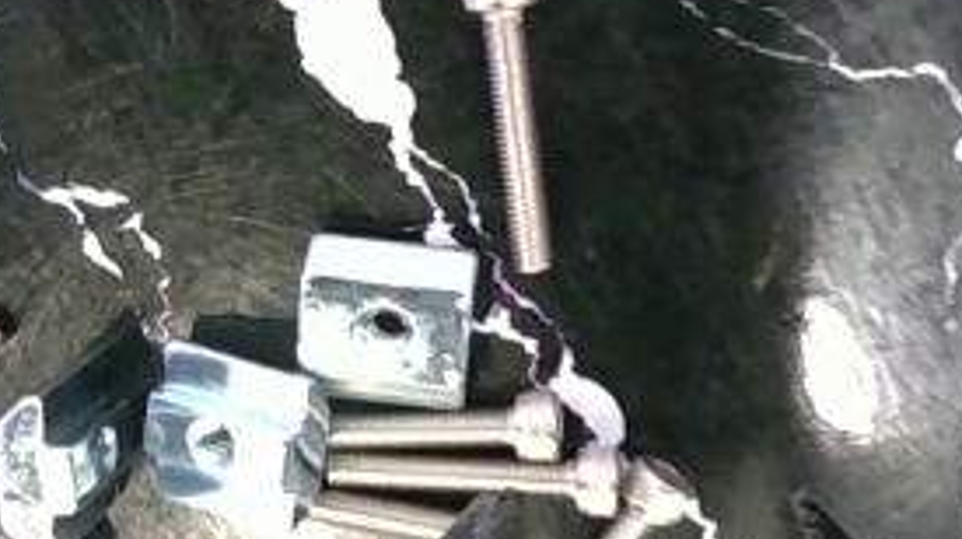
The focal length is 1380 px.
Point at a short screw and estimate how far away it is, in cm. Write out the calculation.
Pixel: (526, 428)
Endpoints: (334, 427), (564, 427)
Apparent span = 564 - 334 = 230 px
Real span ≈ 2.8 cm
Depth = focal length * real span / apparent span = 1380 * 2.8 / 230 = 16.8 cm
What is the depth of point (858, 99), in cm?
16.0
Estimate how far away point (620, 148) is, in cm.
16.0
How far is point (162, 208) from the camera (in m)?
0.160
